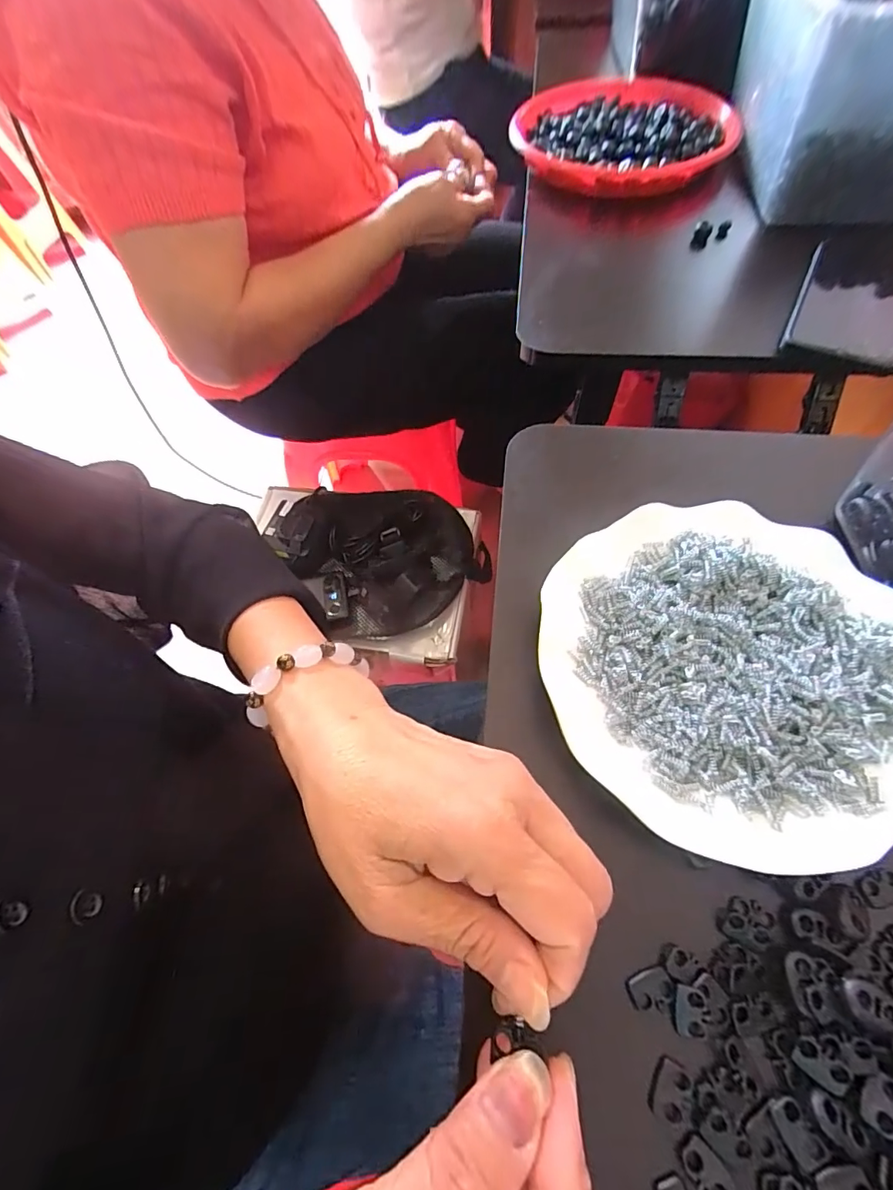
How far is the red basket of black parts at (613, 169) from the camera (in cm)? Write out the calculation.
Endpoints: (509, 138), (743, 132)
Physical size ≈ 26.3 cm
Size in pixels = sqrt((743 - 509)^2 + (138 - 132)^2) = 234 px
Focal length ≈ 480 px
Distance from the camera = focal length * physical size / size in pixels = 480 * 26.3 / 234 = 53.9 cm
